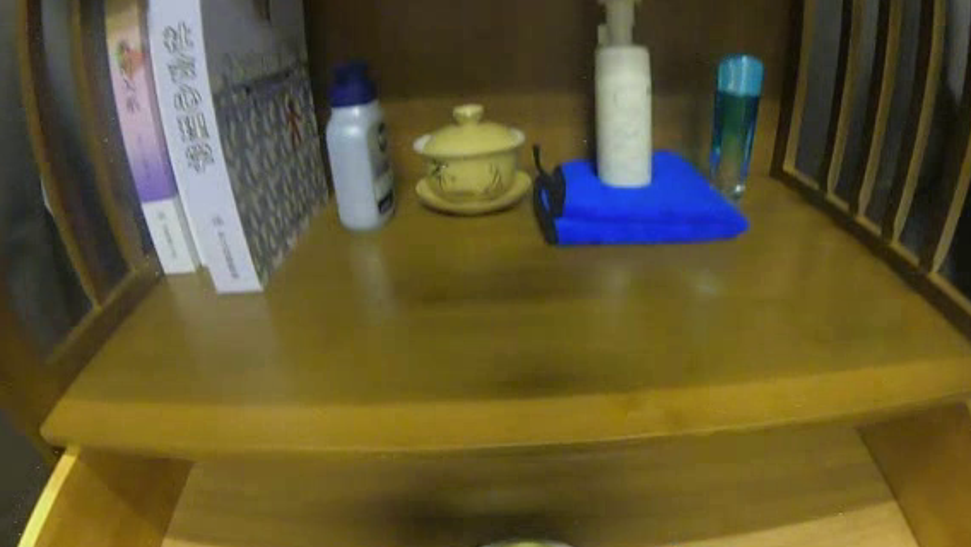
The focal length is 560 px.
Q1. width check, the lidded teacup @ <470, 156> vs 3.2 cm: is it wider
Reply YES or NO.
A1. YES

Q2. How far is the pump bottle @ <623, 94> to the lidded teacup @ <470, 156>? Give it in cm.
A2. 12.6 cm

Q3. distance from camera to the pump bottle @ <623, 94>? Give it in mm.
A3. 371 mm

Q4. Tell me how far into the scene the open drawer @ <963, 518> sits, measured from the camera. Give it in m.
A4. 0.233 m

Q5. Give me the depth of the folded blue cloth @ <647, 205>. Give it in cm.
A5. 36.3 cm

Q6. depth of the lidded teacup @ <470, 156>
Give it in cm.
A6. 35.6 cm

